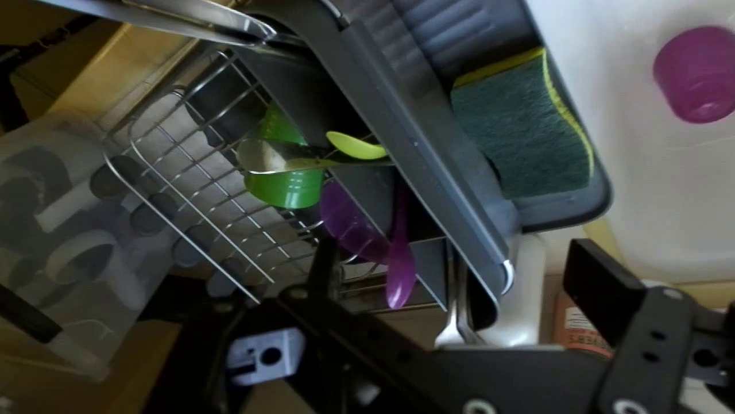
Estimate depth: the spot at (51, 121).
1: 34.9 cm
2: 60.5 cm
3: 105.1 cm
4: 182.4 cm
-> 2
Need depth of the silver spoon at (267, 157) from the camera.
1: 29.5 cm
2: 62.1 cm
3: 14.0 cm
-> 1
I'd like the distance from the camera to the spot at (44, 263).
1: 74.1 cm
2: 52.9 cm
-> 2
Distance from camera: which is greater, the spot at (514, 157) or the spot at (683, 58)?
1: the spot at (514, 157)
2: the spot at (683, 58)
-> 2
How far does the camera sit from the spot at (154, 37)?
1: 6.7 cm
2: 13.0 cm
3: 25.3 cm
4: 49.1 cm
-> 4
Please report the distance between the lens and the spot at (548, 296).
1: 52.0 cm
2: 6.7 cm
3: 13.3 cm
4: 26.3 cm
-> 1
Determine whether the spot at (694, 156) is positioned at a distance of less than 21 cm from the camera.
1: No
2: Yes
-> 1
